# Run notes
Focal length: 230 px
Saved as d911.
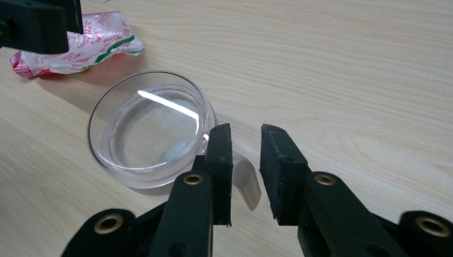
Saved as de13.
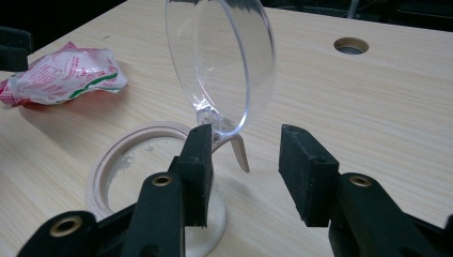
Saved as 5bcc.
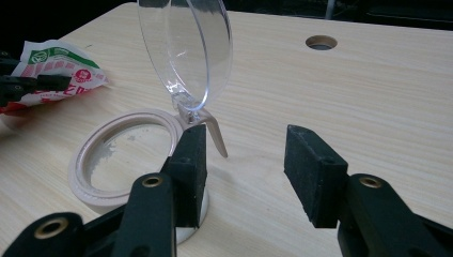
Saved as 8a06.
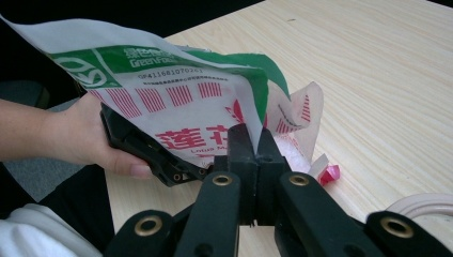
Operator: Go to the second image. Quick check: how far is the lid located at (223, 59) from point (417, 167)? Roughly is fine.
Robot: About 22 cm, straight-line.
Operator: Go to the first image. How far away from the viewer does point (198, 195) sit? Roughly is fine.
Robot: Around 6 cm.
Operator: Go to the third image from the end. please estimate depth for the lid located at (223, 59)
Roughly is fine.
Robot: 13 cm or so.
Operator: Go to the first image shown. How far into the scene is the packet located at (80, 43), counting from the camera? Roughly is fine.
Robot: 33 cm.
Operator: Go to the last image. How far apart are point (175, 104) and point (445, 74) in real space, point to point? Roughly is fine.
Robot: Around 36 cm.
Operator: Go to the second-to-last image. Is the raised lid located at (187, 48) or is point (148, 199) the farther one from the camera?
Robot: The raised lid located at (187, 48) is more distant.
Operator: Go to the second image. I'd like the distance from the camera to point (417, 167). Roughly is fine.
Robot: I'd estimate 22 cm.
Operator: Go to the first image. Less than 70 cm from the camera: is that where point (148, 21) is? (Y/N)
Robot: Y
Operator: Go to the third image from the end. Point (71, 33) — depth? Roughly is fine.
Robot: It's roughly 51 cm from the lens.
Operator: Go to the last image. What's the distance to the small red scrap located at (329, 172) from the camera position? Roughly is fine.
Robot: The camera is 22 cm from the small red scrap located at (329, 172).
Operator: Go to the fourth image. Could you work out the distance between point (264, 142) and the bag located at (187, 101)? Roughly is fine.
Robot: Somewhere around 5 cm.
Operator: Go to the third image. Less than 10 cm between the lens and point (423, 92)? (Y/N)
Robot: N
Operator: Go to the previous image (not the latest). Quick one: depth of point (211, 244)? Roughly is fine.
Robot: Depth: 20 cm.
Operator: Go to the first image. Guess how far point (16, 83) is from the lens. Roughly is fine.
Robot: Depth: 36 cm.
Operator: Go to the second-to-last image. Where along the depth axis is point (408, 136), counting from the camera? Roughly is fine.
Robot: Maybe 24 cm.
